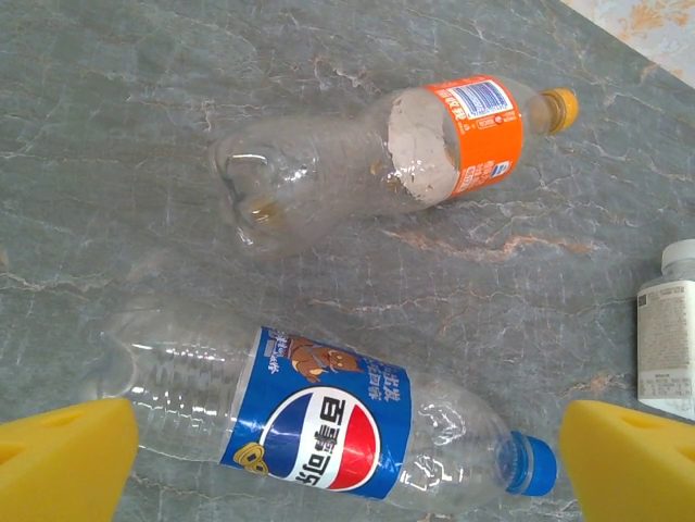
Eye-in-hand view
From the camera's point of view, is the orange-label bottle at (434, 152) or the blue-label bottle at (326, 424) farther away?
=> the orange-label bottle
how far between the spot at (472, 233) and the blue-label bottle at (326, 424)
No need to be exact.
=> 179 millimetres
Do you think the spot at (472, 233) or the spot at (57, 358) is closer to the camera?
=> the spot at (57, 358)
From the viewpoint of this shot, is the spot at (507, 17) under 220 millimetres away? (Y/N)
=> N
